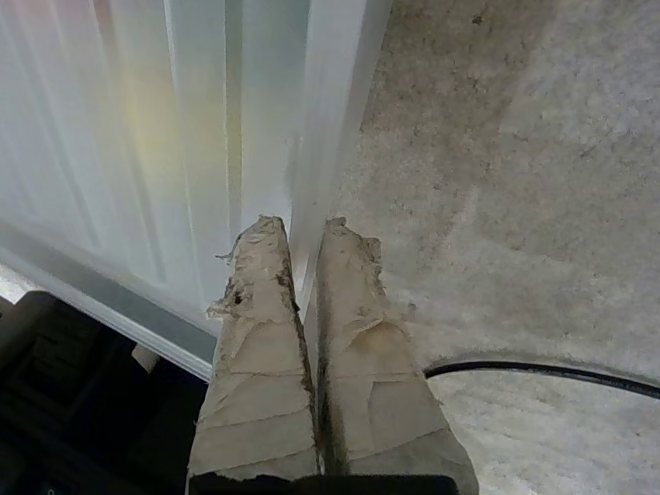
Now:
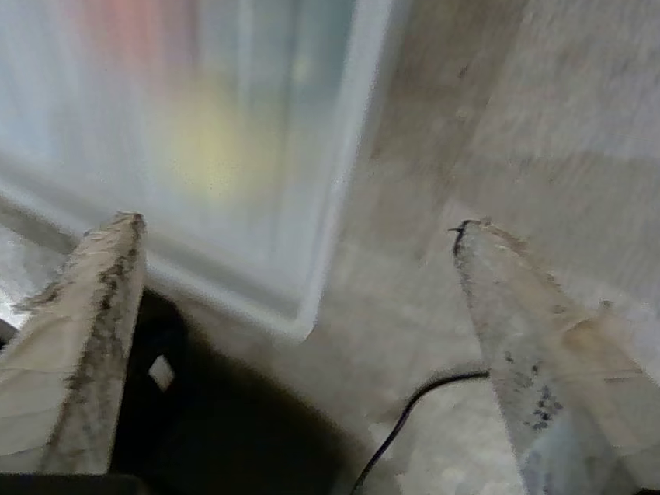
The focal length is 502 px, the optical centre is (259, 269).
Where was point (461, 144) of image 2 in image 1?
[473, 110]
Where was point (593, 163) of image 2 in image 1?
[642, 133]
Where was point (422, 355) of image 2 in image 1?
[423, 341]
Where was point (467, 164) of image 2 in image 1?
[479, 134]
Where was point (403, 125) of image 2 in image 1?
[401, 86]
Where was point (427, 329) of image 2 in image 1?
[429, 316]
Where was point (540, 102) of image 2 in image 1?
[579, 55]
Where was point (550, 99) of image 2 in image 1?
[593, 51]
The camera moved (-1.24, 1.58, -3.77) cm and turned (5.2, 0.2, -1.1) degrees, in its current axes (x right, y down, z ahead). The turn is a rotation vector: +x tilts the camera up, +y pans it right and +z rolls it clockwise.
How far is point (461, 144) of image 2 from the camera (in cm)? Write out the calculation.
Same point in image 1: (473, 110)
Lens distortion: small
Corrected for the turn = (473, 110) rotated by (-5.2, -0.2, 1.1) degrees = (468, 163)
Parallax in y = 163 - 144 = 19 px
Pixels from centre = 163 - 269 = -106 px
Depth = (focal length * move down - pixels from centre * move ahead) / parallax = (502 * 1.58 - (-106) * (-3.77)) / 19 = (793.16 - 399.62) / 19 = 393.54 / 19 = 20.7 cm
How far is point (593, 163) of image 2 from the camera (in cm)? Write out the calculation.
Same point in image 1: (642, 133)
Lens distortion: small
Corrected for the turn = (642, 133) rotated by (-5.2, -0.2, 1.1) degrees = (634, 188)
Parallax in x = 634 - 593 = 41 px
Pixels from centre = 634 - 259 = 375 px
Depth = (focal length * move right - pixels from centre * move ahead) / parallax = (502 * (-1.24) - 375 * (-3.77)) / 41 = (-622.48 - (-1413.75)) / 41 = 791.27 / 41 = 19.3 cm
